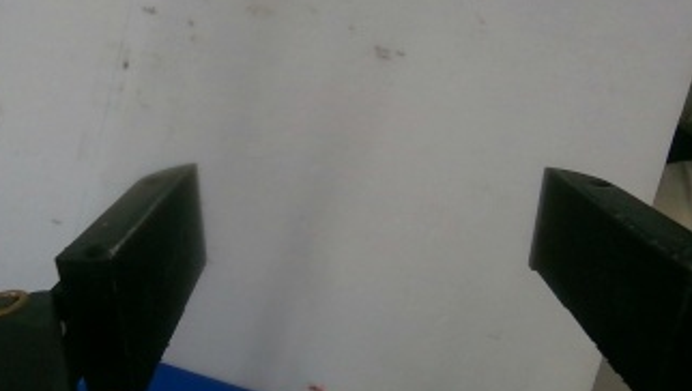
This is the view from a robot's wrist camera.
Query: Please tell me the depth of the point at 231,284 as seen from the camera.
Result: Around 253 millimetres
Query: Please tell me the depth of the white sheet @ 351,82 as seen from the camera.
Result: Around 246 millimetres
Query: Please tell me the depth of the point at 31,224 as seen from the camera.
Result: Around 246 millimetres
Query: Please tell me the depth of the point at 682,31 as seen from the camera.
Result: Around 250 millimetres
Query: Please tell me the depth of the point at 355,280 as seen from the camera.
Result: Around 255 millimetres
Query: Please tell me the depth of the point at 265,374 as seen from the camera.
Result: Around 258 millimetres
